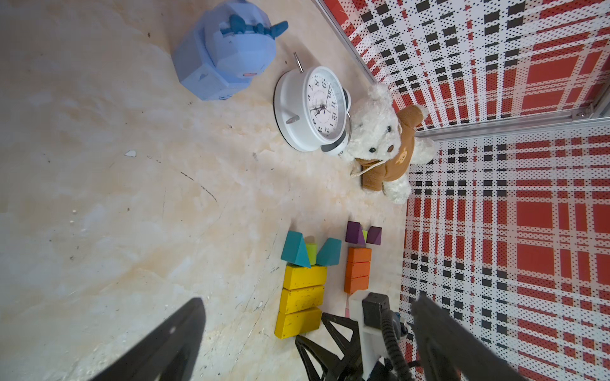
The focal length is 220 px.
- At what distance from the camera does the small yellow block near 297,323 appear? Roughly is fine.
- Approx. 32 cm
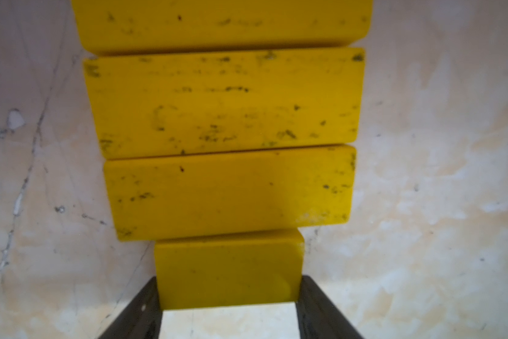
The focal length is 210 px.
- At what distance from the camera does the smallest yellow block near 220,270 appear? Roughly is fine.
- Approx. 8 cm
